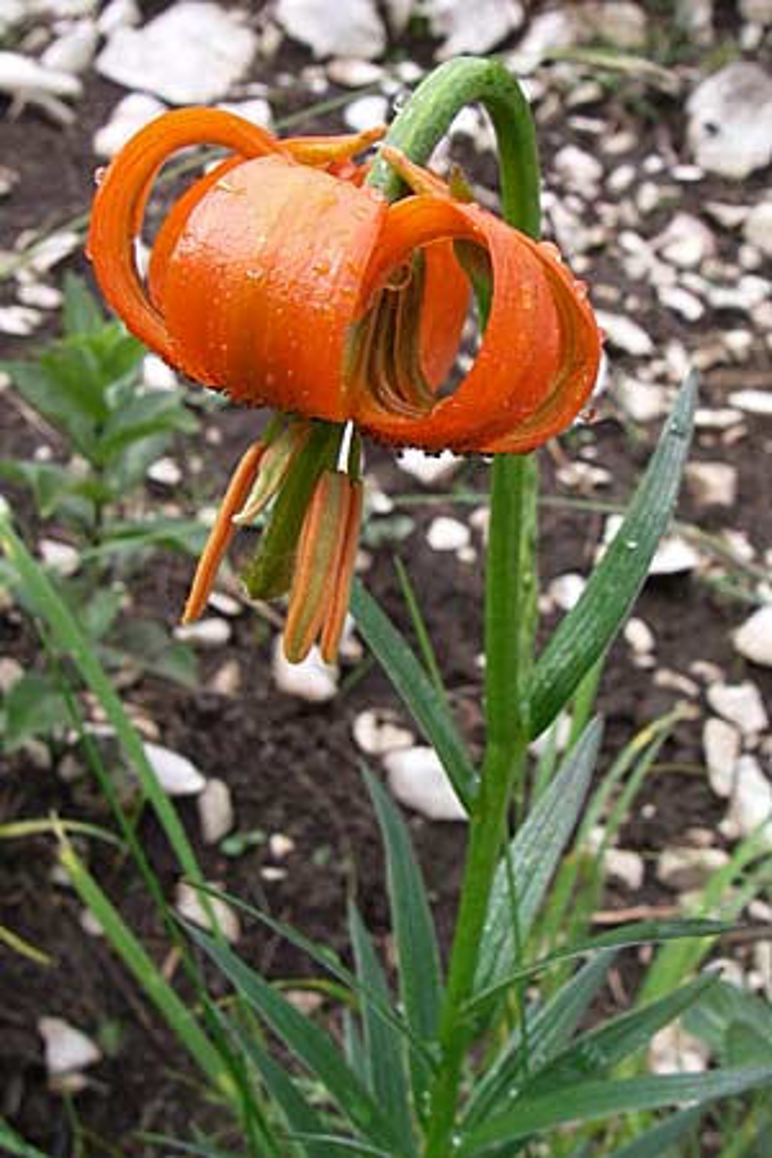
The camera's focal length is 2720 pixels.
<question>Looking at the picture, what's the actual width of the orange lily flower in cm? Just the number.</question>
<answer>5.1</answer>
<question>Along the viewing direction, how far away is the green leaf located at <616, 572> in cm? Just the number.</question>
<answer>34.2</answer>
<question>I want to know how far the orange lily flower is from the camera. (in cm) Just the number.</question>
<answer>26.9</answer>
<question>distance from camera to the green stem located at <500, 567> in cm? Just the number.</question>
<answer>32.9</answer>
